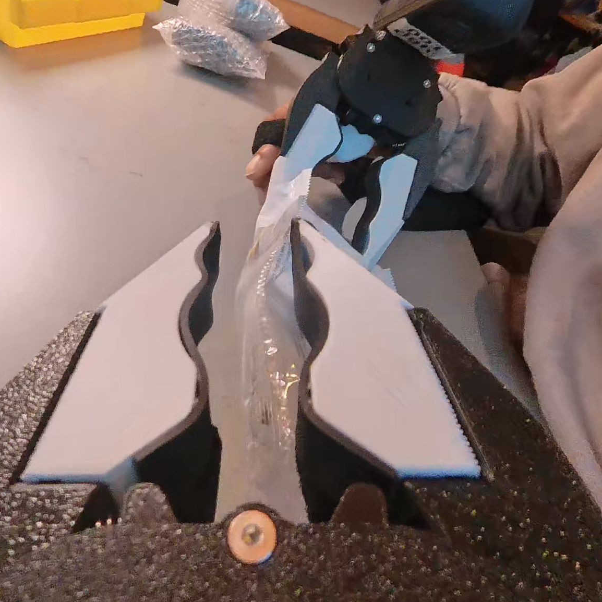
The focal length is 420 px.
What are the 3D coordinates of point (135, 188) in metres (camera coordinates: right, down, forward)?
(-0.124, -0.084, 0.295)

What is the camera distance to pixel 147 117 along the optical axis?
361mm

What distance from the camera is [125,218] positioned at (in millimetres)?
274

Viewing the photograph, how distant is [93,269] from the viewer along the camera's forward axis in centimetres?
23.9

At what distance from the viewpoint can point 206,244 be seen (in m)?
0.118

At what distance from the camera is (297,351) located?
0.188 meters

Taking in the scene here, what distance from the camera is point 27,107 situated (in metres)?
0.307

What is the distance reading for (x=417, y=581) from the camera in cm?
5.2

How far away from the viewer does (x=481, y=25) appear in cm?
19.5

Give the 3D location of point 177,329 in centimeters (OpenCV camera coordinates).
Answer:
(-2.7, 0.6, 8.9)

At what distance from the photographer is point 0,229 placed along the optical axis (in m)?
0.231
